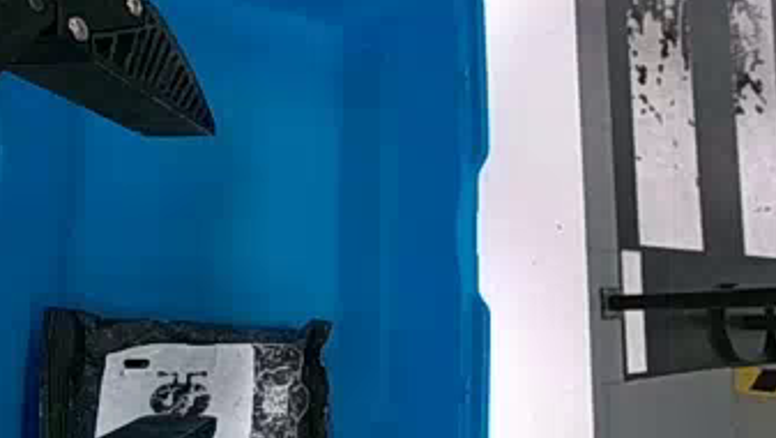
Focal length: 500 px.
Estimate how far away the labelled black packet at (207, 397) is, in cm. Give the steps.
True size ~ 13.2 cm
Edges: (39, 390), (327, 403)
Size in pixels = sqrt((327 - 39)**2 + (403 - 390)**2) = 288 px
Distance from the camera = focal length * true size / size in pixels = 500 * 13.2 / 288 = 22.9 cm
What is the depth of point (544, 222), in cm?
41.2
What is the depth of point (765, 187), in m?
2.194
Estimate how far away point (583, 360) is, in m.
0.422
